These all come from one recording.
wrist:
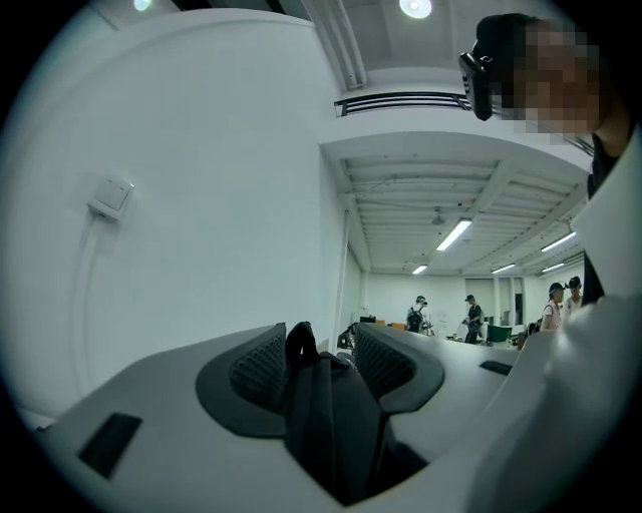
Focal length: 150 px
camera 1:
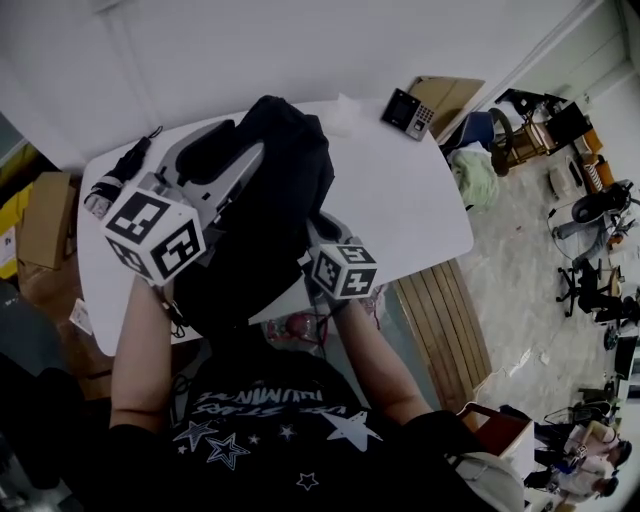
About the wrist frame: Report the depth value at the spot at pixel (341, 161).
Approximately 4.9 feet.
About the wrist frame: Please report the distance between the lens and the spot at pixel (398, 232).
Approximately 10.0 feet.
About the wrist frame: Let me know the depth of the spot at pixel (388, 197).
Approximately 6.9 feet.
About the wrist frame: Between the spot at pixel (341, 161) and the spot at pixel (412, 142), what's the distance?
Approximately 2.5 feet.
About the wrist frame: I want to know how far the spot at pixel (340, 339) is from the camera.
Approximately 9.8 feet.
